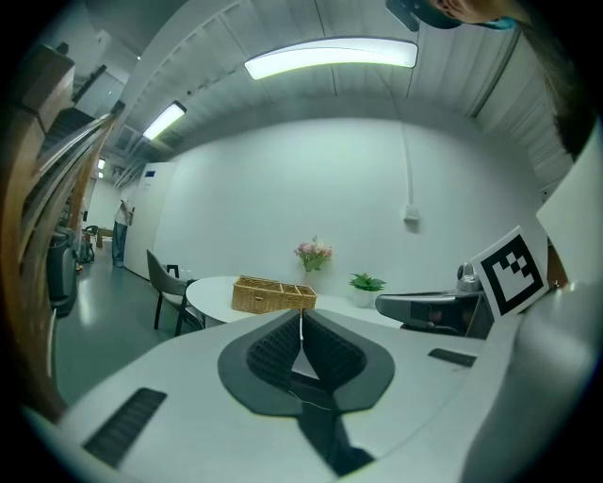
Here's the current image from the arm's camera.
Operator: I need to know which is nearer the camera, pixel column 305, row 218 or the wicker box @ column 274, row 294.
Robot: the wicker box @ column 274, row 294
